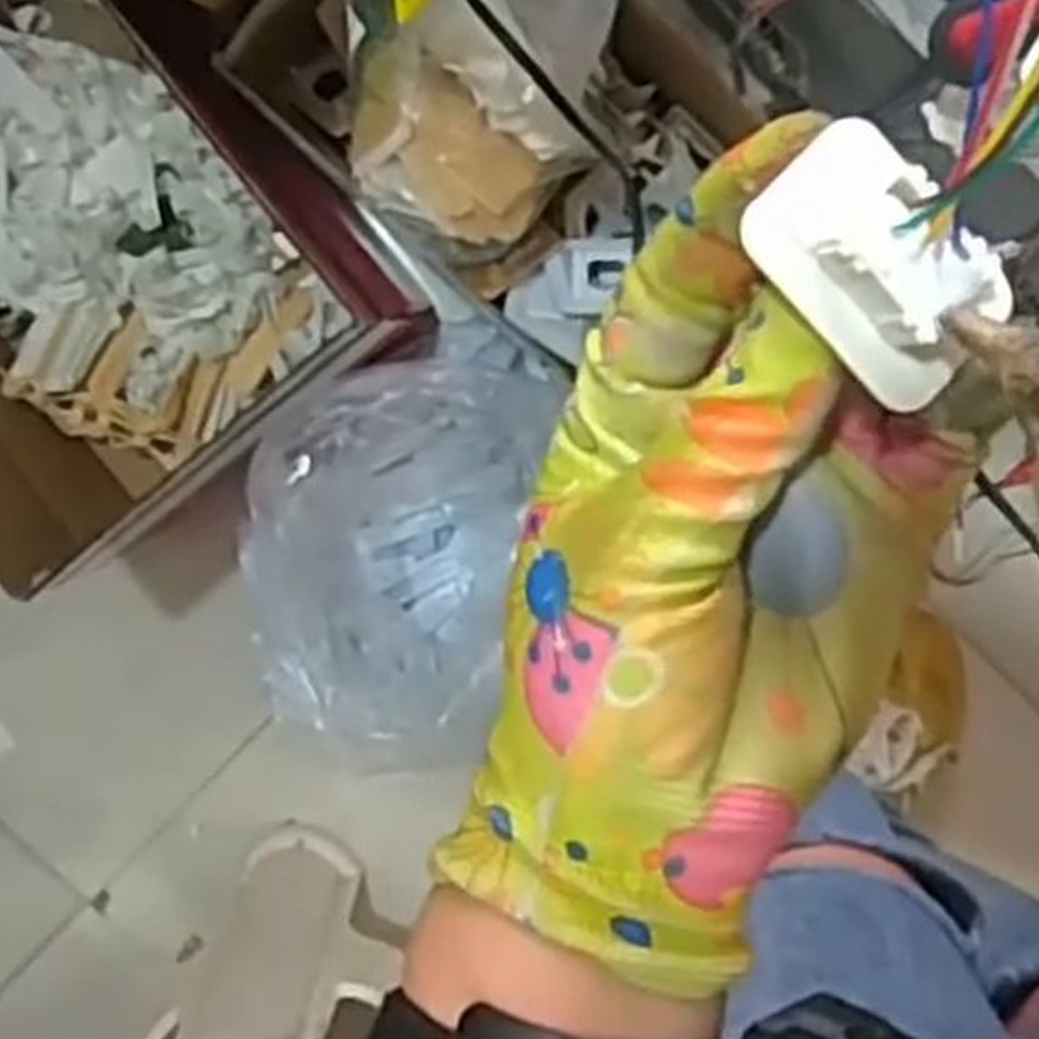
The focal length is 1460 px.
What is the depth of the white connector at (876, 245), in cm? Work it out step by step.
Edges: (784, 166), (961, 364)
Physical size: about 4.1 cm
Apparent size = sqrt((961 - 784)^2 + (364 - 166)^2) = 266 px
Depth = focal length * physical size / apparent size = 1460 * 4.1 / 266 = 22.5 cm
